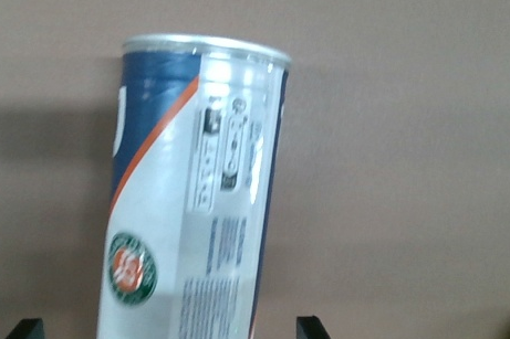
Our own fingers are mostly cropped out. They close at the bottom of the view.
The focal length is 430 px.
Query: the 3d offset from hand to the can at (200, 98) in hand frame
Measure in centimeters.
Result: right 1.1, then up 8.6, then forward 0.6
